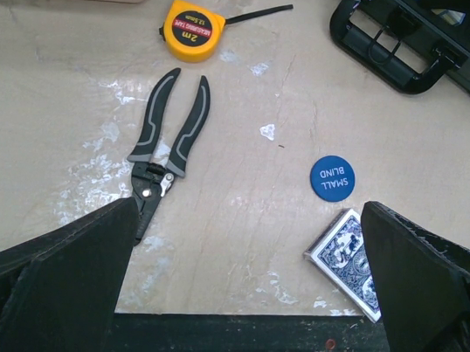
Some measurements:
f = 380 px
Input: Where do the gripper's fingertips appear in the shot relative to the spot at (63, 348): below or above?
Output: Above.
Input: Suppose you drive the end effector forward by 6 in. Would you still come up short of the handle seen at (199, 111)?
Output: Yes.
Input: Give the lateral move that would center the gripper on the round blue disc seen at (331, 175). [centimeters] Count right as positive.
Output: 7.4
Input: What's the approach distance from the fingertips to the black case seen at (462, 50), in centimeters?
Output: 26.4
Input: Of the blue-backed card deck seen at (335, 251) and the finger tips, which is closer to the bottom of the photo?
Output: The blue-backed card deck seen at (335, 251).
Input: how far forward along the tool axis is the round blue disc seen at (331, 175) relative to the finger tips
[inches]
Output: 6.3
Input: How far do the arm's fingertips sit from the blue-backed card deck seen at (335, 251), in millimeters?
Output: 243
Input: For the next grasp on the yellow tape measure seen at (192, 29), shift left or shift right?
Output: left
